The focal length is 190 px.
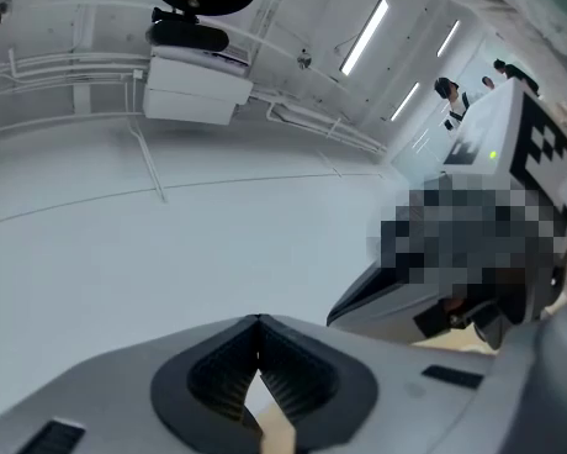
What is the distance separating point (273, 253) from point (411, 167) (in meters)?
5.184

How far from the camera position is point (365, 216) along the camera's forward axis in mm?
2183

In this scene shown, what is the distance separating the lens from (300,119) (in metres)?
2.068

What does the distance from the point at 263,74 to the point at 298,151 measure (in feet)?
3.715

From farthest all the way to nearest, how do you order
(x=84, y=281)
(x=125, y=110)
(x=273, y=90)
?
1. (x=273, y=90)
2. (x=125, y=110)
3. (x=84, y=281)

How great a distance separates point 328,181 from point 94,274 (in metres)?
2.314

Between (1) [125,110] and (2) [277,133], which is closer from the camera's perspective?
(1) [125,110]

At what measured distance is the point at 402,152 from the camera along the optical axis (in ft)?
14.916

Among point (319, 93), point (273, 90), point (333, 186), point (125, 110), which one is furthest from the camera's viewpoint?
point (319, 93)

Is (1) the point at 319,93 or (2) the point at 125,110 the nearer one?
(2) the point at 125,110

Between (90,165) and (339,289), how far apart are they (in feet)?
6.185

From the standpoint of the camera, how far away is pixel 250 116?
2.309 m

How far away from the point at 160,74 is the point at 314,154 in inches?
85.08

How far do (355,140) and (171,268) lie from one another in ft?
11.651

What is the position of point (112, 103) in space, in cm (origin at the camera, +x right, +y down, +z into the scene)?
(-147.9, -114.2, 104.9)

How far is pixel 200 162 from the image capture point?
133.5 centimetres

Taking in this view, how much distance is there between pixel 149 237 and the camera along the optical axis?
2.591ft

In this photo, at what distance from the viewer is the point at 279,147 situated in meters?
2.217

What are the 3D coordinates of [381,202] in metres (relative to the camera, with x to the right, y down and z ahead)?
(1.551, -0.370, 2.846)

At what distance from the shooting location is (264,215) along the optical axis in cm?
132.0

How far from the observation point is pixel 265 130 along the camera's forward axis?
2.398 metres

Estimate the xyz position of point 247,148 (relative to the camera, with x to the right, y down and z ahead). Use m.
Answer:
(-0.359, -0.815, 1.813)

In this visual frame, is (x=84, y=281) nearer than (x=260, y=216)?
Yes
